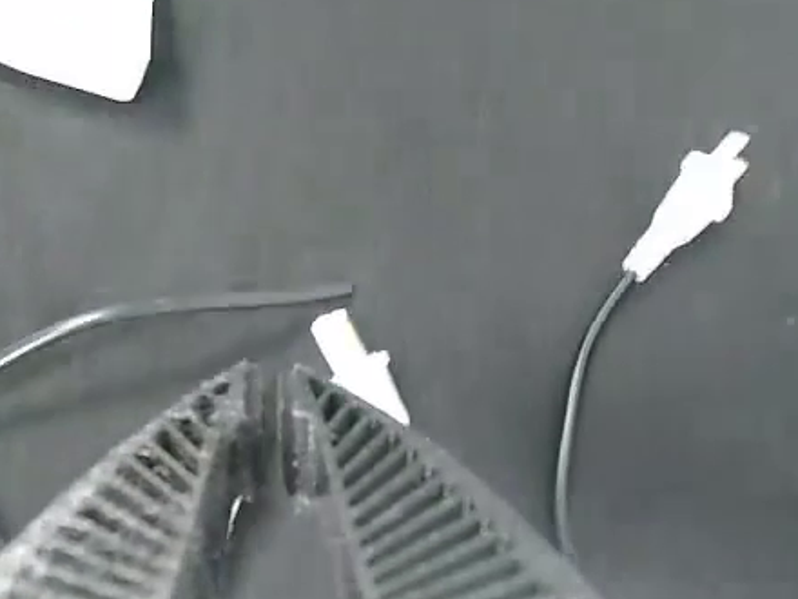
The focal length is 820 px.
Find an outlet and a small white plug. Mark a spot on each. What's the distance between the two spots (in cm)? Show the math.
Outlet: at (57, 20), depth ~ 23.3 cm
Small white plug: at (354, 363), depth ~ 22.8 cm
Difference across the image ~ 12.7 cm
Depth difference = 23.3 - 22.8 = 0.5 cm
Distance = sqrt(difference across the image**2 + depth difference**2) = sqrt(12.7**2 + 0.5**2) = 12.7 cm
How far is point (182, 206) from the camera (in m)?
0.24
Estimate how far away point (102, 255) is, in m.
0.23
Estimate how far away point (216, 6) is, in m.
0.26
